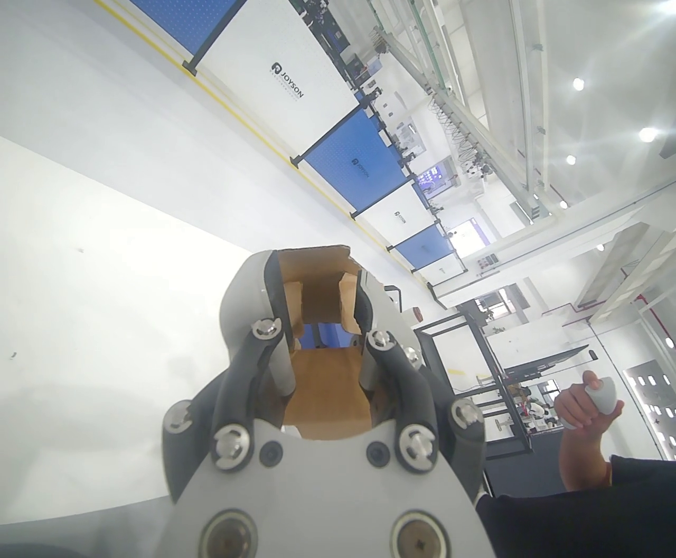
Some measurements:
The estimated depth of point <310, 26> from the camera is 2.27 meters.
The estimated depth of point <204, 79> from the camera is 2.49 meters.
The estimated depth of point <152, 545> from the camera is 0.34 meters.
The estimated depth of point <227, 195> from the camera is 2.00 meters.
The estimated depth of point <155, 276> from the camera is 0.55 meters.
